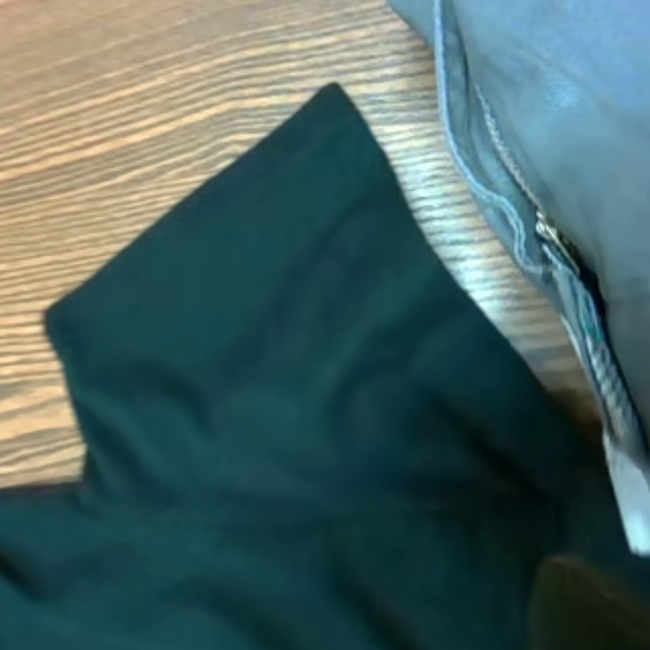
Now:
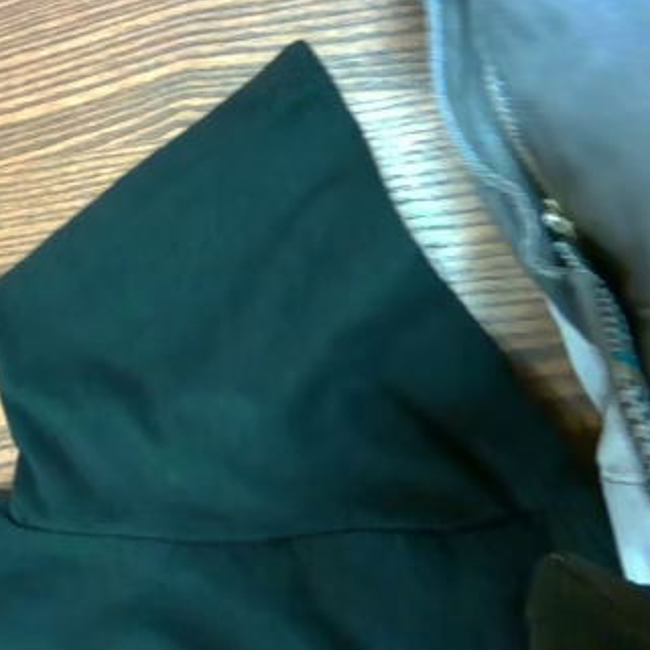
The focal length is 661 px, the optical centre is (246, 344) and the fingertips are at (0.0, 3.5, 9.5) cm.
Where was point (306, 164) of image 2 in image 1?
[339, 189]
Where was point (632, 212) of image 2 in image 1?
[590, 214]
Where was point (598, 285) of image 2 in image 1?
[573, 277]
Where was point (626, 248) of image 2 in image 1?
[589, 245]
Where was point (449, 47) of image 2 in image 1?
[453, 91]
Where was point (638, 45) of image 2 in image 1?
[596, 90]
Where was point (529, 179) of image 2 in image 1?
[522, 197]
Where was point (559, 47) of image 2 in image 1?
[536, 93]
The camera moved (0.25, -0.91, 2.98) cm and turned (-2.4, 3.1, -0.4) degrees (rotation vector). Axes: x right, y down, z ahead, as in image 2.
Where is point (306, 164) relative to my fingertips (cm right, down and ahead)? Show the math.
In image 1: (339, 189)
Lens distortion: small
With the camera's turn undone = (339, 189) rotated by (2.4, -3.1, 0.4) degrees = (305, 161)
Parallax in y = 161 - 164 = -3 px, too small to triangulate
Depth by eye ~ 22.0 cm
Right of the camera = (x - centre x) * depth / focal length = (306 - 246) * 22.0 / 661 = 2.0 cm
Down from the camera = (y - centre y) * depth / focal length = (164 - 344) * 22.0 / 661 = -6.0 cm
Offset = (right, down, depth) - fingertips = (2.0, -6.0, 22.0) - (0.0, 3.5, 9.5) = (2.0, -9.5, 12.5) cm
Between the fingers? no
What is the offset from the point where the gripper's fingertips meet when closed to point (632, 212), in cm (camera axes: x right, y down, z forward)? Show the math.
In image 1: (590, 214)
Lens distortion: small
With the camera's turn undone = (590, 214) rotated by (2.4, -3.1, 0.4) degrees = (550, 191)
Parallax in x = 550 - 632 = -82 px
Pixels from centre = 550 - 246 = 304 px
Depth = (focal length * move right - pixels from centre * move ahead) / parallax = (661 * 0.25 - 304 * 2.98) / (-82) = (165.25 - 905.92) / (-82) = -740.67 / (-82) = 9.0 cm
Right of the camera = (x - centre x) * depth / focal length = (632 - 246) * 9.0 / 661 = 5.3 cm
Down from the camera = (y - centre y) * depth / focal length = (212 - 344) * 9.0 / 661 = -1.8 cm
Offset = (right, down, depth) - fingertips = (5.3, -1.8, 9.0) - (0.0, 3.5, 9.5) = (5.3, -5.3, -0.5) cm
Between the fingers? no
